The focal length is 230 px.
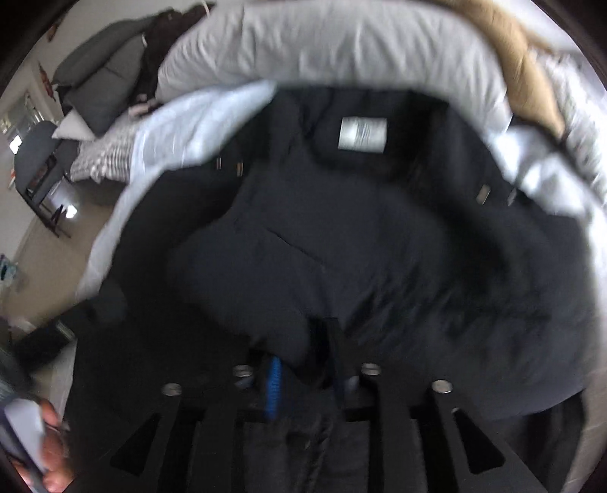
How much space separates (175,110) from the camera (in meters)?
0.366

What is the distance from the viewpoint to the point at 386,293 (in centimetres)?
14.2

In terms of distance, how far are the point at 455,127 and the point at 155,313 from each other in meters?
0.345

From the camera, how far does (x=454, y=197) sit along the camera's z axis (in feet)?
0.596

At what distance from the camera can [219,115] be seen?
32.2cm

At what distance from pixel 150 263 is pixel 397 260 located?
22.1 cm

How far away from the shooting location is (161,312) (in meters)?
0.168

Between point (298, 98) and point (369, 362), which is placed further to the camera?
point (298, 98)

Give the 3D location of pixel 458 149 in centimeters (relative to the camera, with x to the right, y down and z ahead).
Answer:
(15.7, -11.8, 18.2)

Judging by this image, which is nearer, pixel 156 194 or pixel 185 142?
pixel 156 194

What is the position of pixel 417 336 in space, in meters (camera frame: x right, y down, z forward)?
(0.069, 0.044, 0.127)

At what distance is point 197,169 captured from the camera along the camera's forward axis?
246mm

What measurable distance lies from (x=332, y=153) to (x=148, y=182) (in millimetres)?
299

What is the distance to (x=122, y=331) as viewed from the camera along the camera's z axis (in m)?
0.176

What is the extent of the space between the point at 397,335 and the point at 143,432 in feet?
0.446

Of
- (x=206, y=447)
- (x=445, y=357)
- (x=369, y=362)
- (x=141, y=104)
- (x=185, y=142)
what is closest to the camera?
(x=206, y=447)

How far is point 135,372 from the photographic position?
0.157m

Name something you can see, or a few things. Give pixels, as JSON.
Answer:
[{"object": "sleeve cuff", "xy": [281, 334]}, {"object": "jacket", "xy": [342, 235]}]
